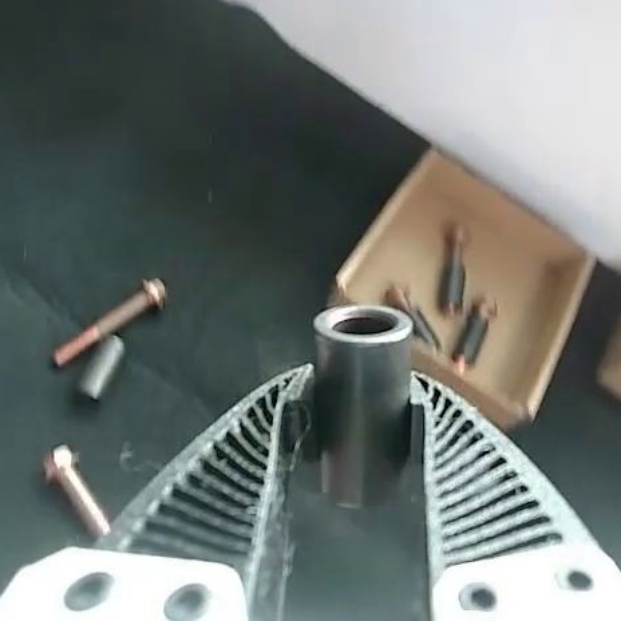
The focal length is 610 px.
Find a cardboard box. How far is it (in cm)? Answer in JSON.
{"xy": [526, 265], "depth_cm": 51.2}
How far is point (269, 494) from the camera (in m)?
0.10
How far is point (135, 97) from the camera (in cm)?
49.2
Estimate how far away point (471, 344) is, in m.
0.45
